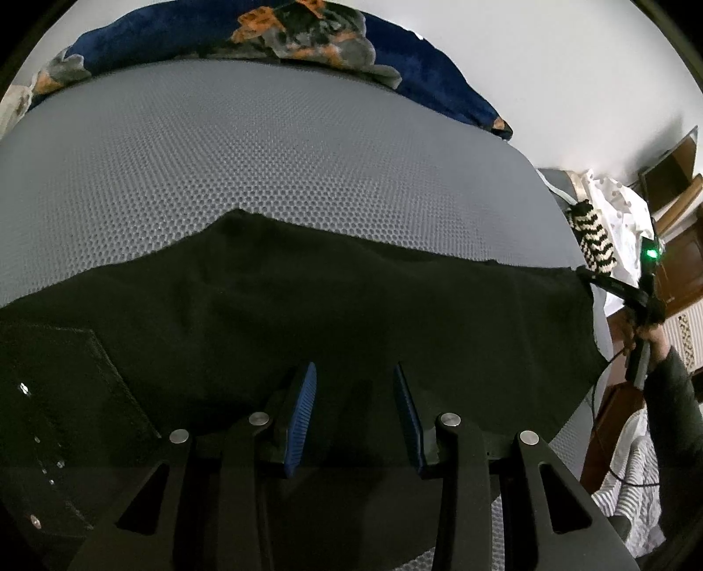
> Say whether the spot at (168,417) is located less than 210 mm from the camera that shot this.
Yes
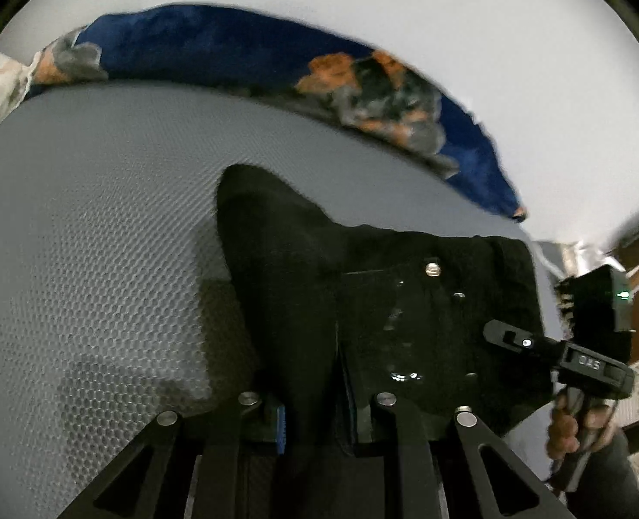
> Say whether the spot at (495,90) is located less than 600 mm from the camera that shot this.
Yes
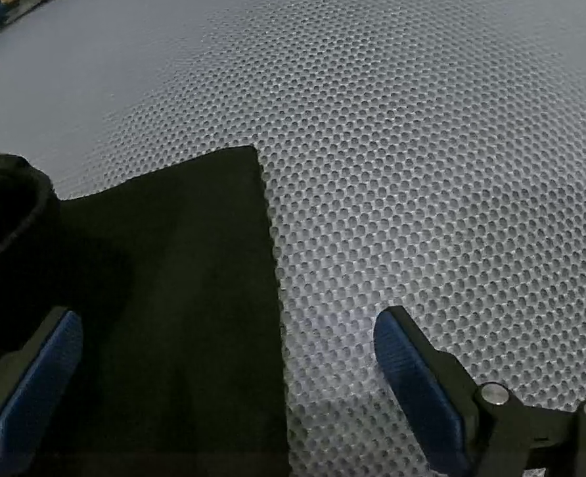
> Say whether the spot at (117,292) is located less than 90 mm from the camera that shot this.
No
